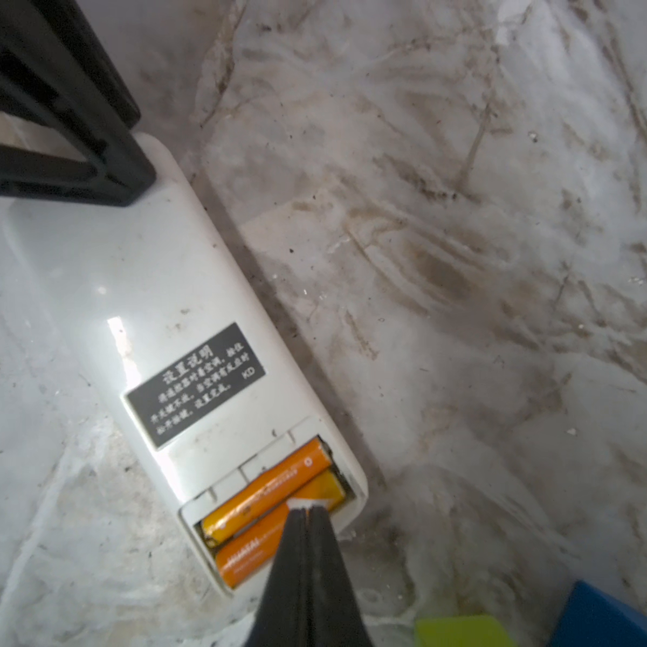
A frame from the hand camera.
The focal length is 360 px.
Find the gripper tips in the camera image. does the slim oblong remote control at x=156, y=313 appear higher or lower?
Higher
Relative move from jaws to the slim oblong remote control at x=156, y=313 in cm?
Left: 4.2 centimetres, up: 4.2 centimetres, forward: 3.4 centimetres
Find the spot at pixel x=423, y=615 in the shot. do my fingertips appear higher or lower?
Higher
